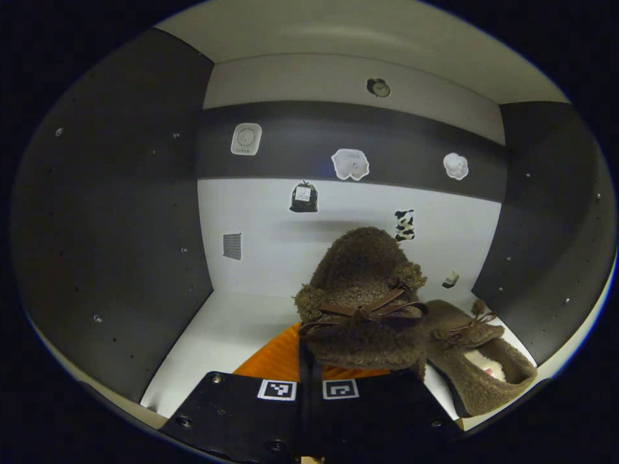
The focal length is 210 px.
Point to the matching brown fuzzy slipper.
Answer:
[476,361]

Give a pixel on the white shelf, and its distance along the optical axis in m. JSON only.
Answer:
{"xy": [220, 335], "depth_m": 0.220}

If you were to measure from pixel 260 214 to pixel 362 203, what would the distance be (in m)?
0.138

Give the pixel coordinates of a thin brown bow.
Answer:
(362, 314)

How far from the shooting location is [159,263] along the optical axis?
0.182 meters

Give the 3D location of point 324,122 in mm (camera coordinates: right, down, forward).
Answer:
(18, -157, 227)

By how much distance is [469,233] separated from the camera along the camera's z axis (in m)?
0.274

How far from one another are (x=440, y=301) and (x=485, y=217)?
0.635ft

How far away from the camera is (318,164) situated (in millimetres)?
248

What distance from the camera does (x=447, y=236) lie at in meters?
0.278

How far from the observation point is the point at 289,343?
4.12 inches

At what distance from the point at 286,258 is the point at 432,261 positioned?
0.776 ft

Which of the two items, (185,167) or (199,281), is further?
(199,281)

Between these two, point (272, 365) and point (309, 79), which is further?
point (309, 79)

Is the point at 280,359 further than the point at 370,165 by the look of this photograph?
No

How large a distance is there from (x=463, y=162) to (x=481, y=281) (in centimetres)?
25.0

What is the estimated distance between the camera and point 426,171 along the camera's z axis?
0.244m

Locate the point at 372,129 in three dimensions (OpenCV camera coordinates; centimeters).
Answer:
(8.0, -15.0, 22.7)

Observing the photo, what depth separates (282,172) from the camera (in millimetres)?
252

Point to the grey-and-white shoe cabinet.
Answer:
(111,212)

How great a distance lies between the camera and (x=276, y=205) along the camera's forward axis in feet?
0.881
